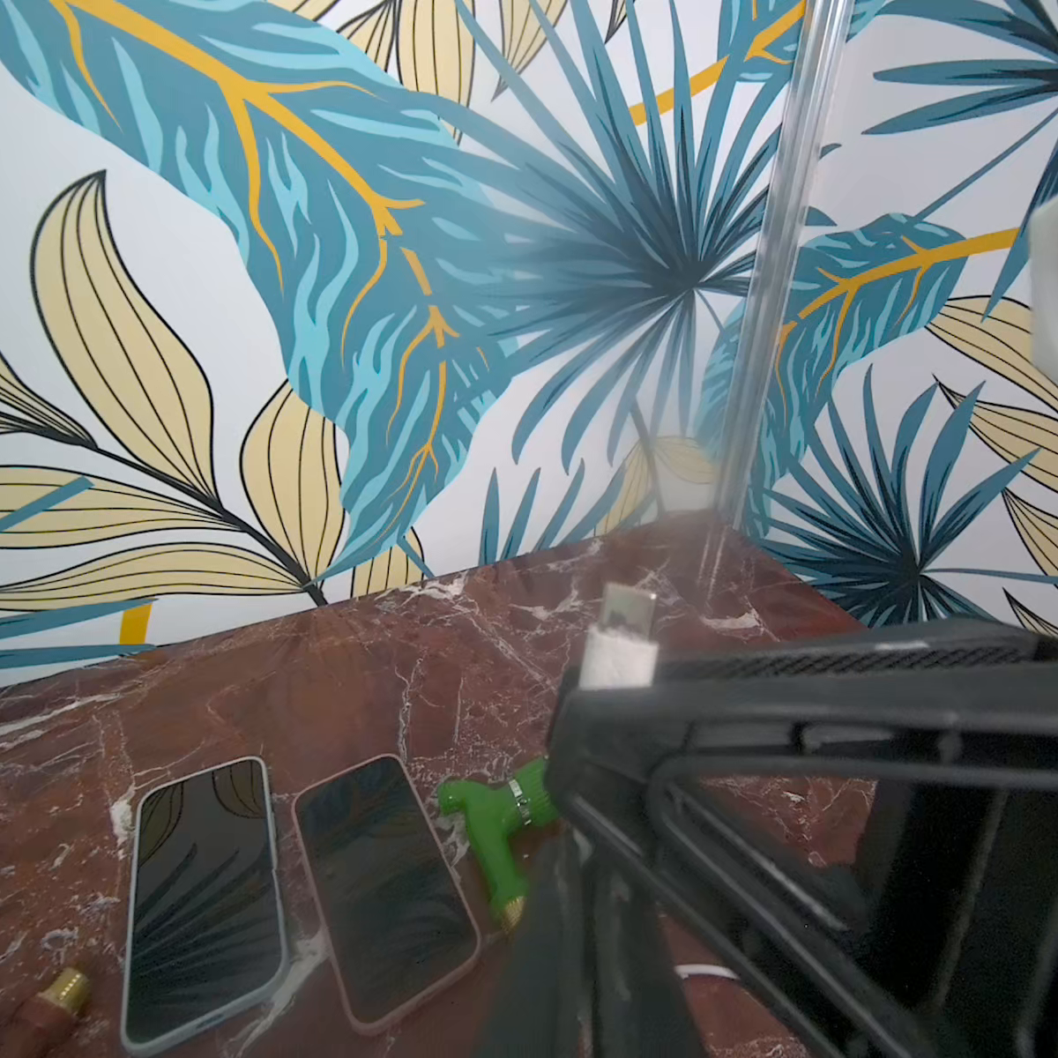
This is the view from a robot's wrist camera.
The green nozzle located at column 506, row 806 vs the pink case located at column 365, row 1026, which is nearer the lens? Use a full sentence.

Of the pink case located at column 365, row 1026 and the green nozzle located at column 506, row 806, the one nearer the lens is the pink case.

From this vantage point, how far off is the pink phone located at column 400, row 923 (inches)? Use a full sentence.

The distance from the camera to the pink phone located at column 400, row 923 is 13.4 inches.

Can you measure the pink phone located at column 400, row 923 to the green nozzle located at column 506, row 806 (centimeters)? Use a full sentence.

The distance from the pink phone located at column 400, row 923 to the green nozzle located at column 506, row 806 is 8.4 centimeters.

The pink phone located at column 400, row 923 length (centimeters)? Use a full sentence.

The true length of the pink phone located at column 400, row 923, not its pixel size, is 14.6 centimeters.

